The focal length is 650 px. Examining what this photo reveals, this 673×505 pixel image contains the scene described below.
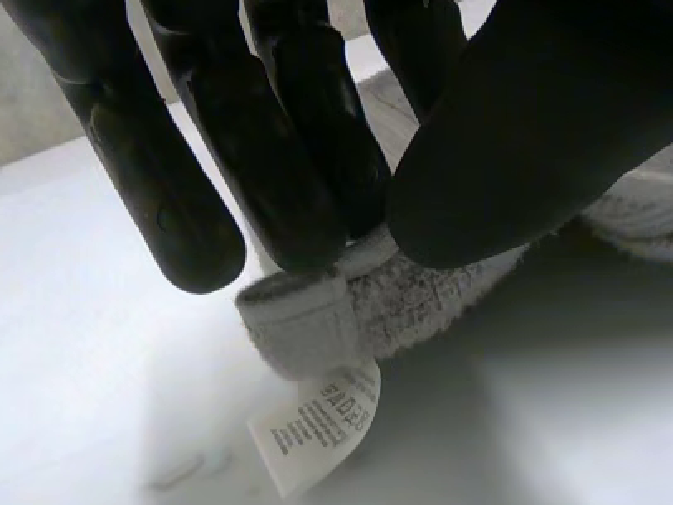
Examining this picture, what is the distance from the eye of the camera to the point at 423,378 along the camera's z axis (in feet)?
0.61

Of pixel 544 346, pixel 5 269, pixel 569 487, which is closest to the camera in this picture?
pixel 569 487

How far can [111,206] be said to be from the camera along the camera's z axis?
0.43 metres

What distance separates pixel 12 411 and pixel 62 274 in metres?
0.12

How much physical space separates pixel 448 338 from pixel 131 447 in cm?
10.2

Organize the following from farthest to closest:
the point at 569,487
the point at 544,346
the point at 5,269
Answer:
the point at 5,269 > the point at 544,346 > the point at 569,487

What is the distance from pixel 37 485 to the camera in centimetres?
19.8

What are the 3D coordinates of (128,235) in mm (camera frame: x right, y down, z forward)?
(-116, -9, 372)

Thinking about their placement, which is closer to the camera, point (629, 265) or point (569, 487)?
point (569, 487)

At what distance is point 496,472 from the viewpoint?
0.15 meters

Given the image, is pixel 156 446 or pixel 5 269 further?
pixel 5 269

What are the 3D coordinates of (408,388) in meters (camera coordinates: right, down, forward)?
(0.021, 0.039, 0.184)

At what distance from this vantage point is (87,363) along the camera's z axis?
0.26m

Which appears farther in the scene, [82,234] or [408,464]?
[82,234]

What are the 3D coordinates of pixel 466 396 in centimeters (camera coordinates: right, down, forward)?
(3.6, 3.9, 17.4)

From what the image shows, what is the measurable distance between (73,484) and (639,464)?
156mm

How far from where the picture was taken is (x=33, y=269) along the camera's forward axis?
0.37 metres

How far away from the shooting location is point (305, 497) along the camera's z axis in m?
0.16

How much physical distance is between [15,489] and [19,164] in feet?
1.77

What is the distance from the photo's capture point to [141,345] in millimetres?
255

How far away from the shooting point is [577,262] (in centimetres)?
21.2

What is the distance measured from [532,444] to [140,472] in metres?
0.11

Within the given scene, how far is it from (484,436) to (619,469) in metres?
0.03
